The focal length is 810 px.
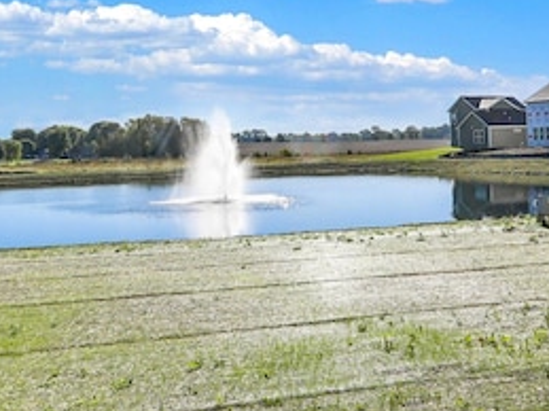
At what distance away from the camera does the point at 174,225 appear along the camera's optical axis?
28.1 metres

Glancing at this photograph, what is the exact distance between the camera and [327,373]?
7.44 metres

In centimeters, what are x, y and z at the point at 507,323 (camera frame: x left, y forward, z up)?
(-262, 928, -131)

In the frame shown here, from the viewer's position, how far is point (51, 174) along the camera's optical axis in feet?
223

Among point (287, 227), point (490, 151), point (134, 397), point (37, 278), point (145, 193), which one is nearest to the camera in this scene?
point (134, 397)

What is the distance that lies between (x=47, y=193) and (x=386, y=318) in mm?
43691

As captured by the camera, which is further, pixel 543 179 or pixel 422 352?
pixel 543 179

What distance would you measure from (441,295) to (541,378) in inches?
161

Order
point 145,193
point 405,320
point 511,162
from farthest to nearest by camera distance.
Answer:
point 511,162, point 145,193, point 405,320

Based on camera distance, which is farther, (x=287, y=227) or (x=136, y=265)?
(x=287, y=227)

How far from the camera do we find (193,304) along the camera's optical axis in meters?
11.1

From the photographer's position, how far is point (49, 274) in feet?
47.4

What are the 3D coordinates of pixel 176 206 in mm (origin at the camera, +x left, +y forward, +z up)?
(4385, 36440, -23)

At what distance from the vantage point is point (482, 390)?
6.80 metres

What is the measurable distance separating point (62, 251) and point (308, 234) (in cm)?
592

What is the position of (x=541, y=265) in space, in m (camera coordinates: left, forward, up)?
(-4.43, 13.62, -0.99)

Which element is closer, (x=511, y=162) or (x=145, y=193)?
(x=145, y=193)

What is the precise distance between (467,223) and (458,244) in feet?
14.9

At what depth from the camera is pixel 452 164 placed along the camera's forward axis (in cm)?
6613

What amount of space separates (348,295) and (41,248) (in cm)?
956

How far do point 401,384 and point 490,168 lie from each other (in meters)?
56.5

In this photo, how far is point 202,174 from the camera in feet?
173

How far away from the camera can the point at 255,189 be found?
47272mm
